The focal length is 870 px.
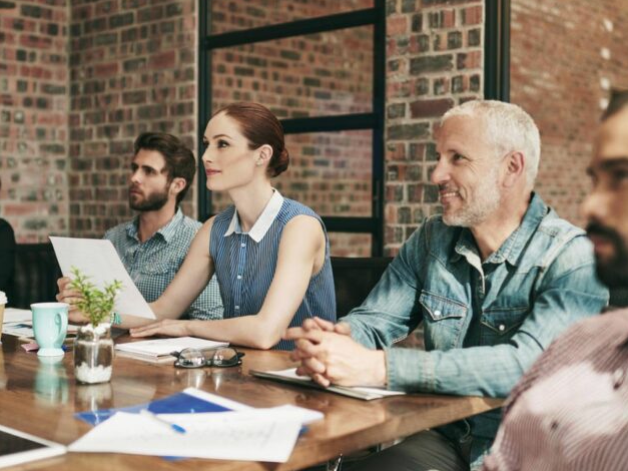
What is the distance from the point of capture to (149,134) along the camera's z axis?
364cm

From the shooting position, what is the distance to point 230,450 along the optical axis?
1260 millimetres

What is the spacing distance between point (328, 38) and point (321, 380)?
3199 mm

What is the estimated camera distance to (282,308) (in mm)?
2315

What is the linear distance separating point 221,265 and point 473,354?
117 cm

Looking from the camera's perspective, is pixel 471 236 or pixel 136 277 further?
pixel 136 277

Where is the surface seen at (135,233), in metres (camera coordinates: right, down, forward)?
(-0.74, -0.01, 3.61)

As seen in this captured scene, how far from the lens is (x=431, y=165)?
12.9ft

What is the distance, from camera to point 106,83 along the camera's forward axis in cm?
558

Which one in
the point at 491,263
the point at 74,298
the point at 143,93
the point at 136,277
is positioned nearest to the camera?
the point at 491,263

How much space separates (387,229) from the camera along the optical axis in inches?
161

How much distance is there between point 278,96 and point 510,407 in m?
3.86

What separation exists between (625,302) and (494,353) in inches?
25.9

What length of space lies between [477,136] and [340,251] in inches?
95.2

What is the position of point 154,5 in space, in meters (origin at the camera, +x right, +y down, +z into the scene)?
(-0.96, -1.39, 5.28)

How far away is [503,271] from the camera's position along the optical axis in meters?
2.02

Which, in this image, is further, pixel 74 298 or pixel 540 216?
pixel 74 298

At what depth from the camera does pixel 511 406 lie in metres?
1.37

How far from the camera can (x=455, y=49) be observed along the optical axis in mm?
3826

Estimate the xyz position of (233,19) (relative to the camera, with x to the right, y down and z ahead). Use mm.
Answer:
(-464, -1249, 5056)

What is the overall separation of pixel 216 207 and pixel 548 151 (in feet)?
6.82

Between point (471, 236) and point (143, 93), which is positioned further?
point (143, 93)

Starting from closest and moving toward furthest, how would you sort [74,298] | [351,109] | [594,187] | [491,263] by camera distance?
1. [594,187]
2. [491,263]
3. [74,298]
4. [351,109]
